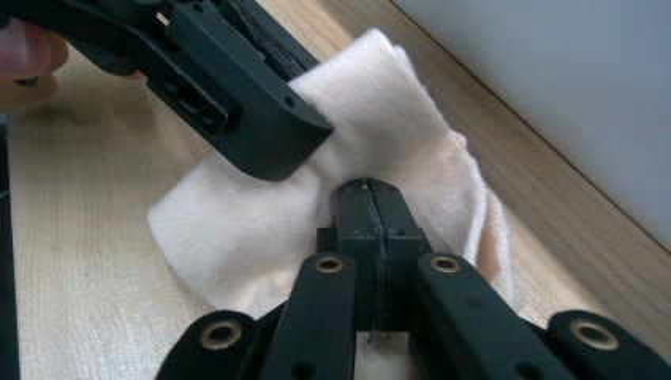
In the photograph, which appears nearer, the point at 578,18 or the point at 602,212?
the point at 578,18

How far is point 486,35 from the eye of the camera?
127 millimetres

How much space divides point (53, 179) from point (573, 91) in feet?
0.65

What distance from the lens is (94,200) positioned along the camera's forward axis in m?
0.14

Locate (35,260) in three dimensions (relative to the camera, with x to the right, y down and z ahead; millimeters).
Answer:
(-109, 26, 124)

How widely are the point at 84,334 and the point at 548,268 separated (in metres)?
0.15

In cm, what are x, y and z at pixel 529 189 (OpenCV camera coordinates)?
(6.9, 0.0, 12.1)

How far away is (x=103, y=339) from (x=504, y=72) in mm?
165

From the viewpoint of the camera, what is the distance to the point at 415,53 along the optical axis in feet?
0.53

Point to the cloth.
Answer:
(396, 102)

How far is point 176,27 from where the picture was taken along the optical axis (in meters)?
0.06

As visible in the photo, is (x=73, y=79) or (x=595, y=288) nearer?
(x=595, y=288)

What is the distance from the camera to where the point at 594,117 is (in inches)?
4.05

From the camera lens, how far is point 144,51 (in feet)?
0.21

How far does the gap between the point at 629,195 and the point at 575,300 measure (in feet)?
0.12

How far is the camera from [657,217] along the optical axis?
0.10 m

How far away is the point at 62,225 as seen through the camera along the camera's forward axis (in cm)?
13.1
